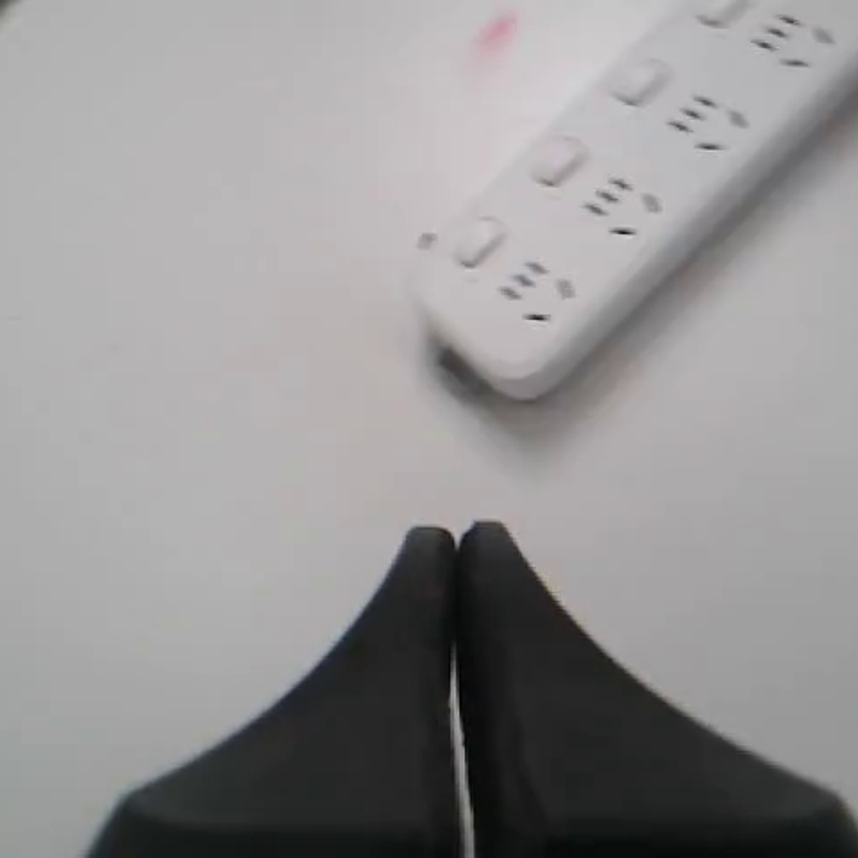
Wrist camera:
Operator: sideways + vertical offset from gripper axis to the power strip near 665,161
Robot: Right: 7.4 cm, then up: 3.8 cm
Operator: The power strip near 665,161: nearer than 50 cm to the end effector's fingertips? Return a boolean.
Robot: True
